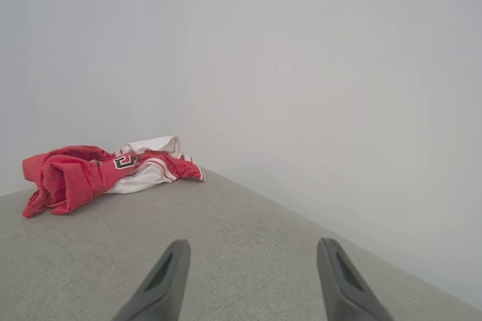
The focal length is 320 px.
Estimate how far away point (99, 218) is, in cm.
44.9
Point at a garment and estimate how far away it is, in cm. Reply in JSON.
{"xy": [74, 173], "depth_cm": 43.8}
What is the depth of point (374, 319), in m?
0.077
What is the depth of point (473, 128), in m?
0.449
